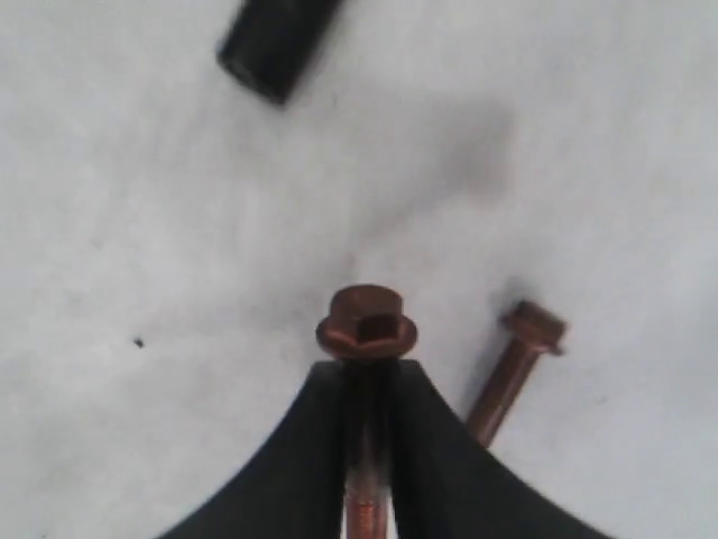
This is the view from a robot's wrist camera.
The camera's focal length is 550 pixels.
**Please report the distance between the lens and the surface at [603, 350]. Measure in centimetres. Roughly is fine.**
20

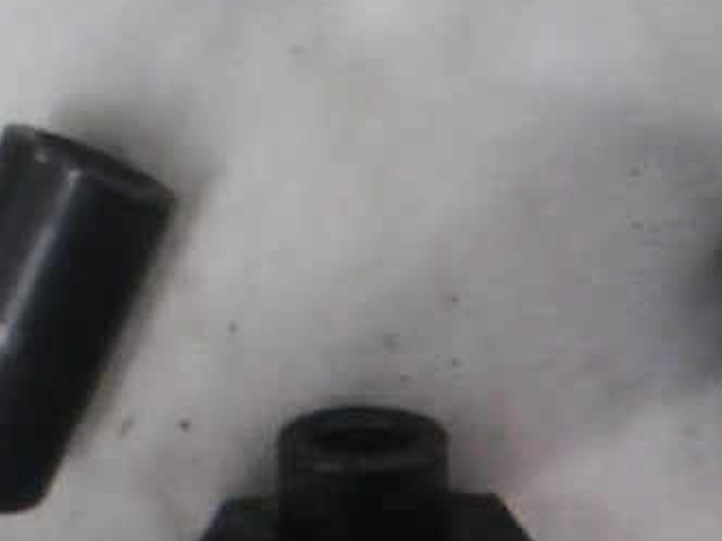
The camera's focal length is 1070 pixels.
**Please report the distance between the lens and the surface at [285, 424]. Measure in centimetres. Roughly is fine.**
12

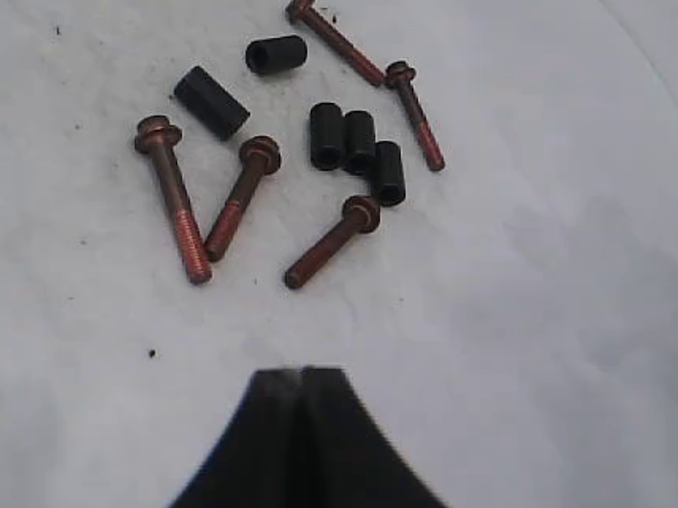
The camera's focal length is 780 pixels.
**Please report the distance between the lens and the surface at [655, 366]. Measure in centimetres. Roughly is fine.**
50

